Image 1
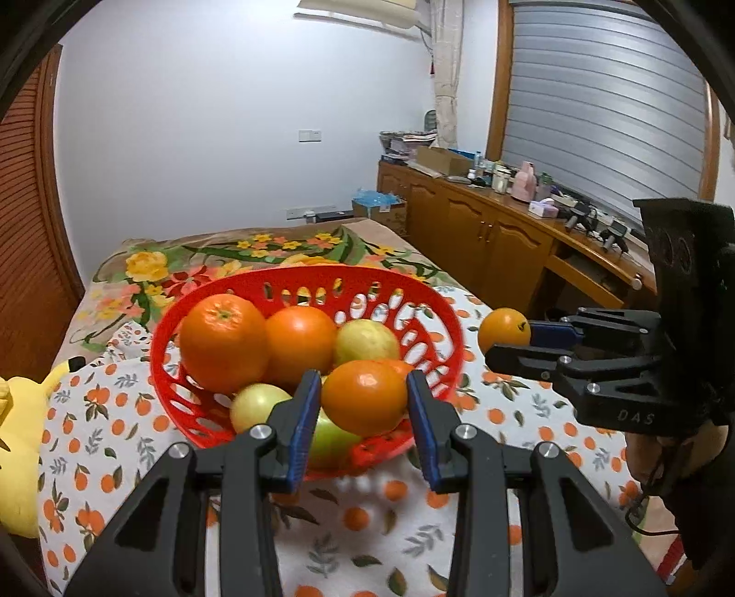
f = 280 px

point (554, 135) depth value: 119cm
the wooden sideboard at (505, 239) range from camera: 128cm
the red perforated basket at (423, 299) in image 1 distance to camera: 26cm
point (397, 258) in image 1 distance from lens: 115cm
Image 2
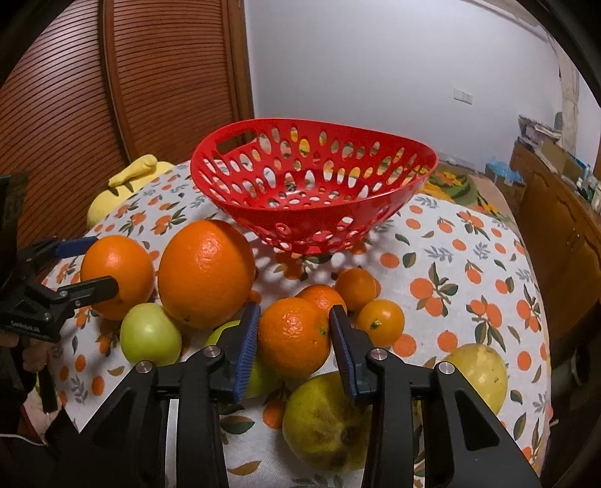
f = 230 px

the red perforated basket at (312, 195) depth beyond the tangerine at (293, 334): 21cm
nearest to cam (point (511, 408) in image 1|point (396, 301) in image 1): point (511, 408) in image 1
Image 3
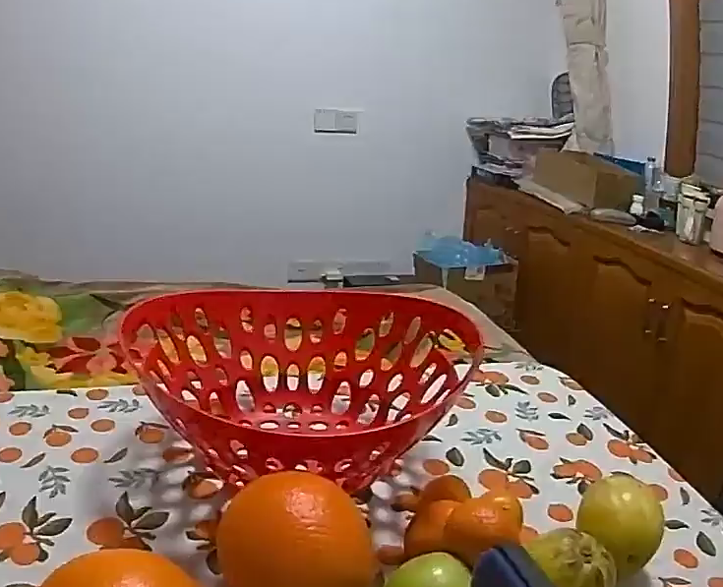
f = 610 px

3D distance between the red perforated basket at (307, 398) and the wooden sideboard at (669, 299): 134cm
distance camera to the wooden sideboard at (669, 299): 150cm
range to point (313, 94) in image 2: 178cm
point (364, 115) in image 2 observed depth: 174cm
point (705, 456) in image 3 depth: 135cm
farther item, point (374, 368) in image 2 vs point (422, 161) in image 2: point (422, 161) in image 2
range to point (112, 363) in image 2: 14cm
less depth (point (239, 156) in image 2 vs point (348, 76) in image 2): point (239, 156) in image 2
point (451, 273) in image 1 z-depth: 170cm
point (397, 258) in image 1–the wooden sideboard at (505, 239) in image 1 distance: 61cm
